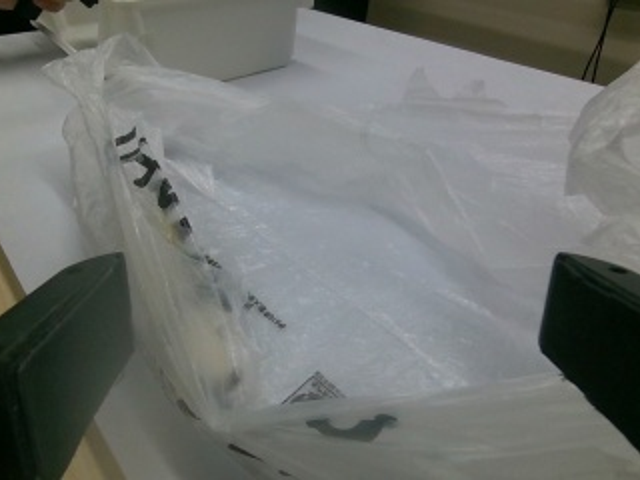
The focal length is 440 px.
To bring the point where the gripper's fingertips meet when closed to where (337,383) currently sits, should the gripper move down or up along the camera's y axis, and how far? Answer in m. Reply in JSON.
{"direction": "down", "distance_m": 0.048}

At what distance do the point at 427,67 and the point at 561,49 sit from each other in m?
1.109

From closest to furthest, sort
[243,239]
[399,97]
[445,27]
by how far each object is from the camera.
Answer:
[243,239] < [399,97] < [445,27]

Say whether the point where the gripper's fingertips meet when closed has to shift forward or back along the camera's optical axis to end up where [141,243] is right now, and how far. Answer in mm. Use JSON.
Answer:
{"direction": "forward", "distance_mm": 40}

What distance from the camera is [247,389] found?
0.488ft

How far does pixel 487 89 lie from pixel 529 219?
215 millimetres

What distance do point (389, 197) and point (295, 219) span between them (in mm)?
63

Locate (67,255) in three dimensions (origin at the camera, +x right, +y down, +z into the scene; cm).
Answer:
(-13.1, 0.8, 21.7)

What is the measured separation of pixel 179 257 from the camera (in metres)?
0.158

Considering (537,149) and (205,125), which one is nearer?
(205,125)

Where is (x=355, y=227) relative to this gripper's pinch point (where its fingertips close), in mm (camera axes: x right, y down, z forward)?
(17, -14, 131)

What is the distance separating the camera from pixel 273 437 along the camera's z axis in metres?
0.120

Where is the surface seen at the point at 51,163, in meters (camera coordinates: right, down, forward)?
(-0.184, -0.053, 0.285)

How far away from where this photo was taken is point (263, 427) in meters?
0.121

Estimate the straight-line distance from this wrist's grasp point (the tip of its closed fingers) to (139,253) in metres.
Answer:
0.077

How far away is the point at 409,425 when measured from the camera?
11.8 cm

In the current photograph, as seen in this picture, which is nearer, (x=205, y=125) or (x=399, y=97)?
(x=205, y=125)

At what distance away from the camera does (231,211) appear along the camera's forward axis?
0.247 m

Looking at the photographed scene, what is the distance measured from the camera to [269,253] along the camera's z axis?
0.728ft

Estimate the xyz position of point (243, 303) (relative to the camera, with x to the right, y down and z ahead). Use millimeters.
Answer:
(-35, 28, 194)

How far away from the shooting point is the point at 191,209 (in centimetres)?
24.5

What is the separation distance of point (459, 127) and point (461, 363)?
222mm

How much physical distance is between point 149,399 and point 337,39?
1.613ft

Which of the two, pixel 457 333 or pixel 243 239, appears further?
pixel 243 239

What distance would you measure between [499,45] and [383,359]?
59.80 inches

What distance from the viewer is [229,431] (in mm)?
122

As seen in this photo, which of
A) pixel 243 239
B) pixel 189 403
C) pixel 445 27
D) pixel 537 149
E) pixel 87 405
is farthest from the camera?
pixel 445 27
